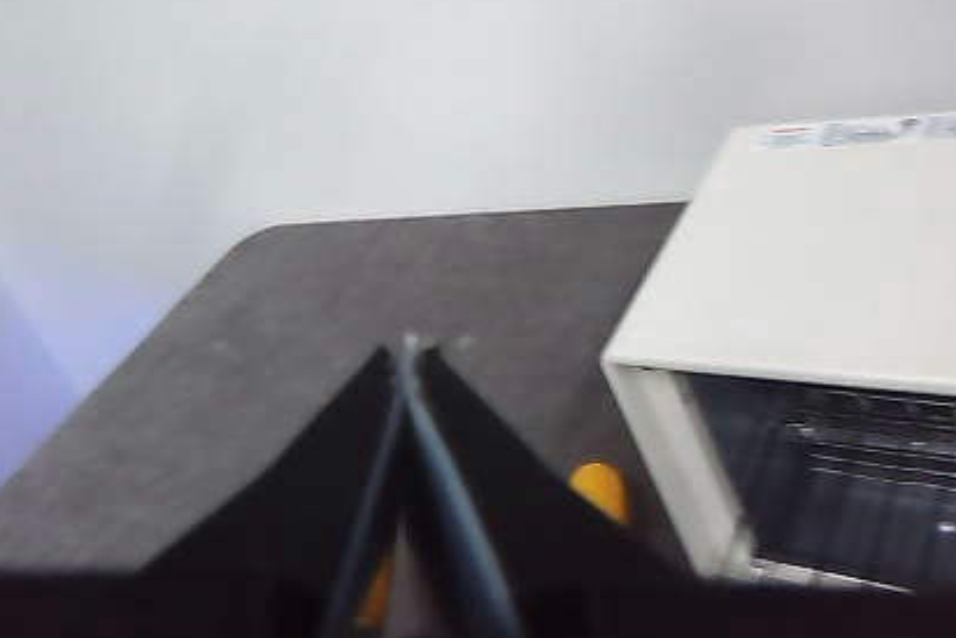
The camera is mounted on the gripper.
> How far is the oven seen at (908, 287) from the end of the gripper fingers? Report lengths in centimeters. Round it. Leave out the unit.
39
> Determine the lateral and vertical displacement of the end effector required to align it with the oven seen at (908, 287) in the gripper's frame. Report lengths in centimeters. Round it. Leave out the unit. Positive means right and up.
[22, -14]
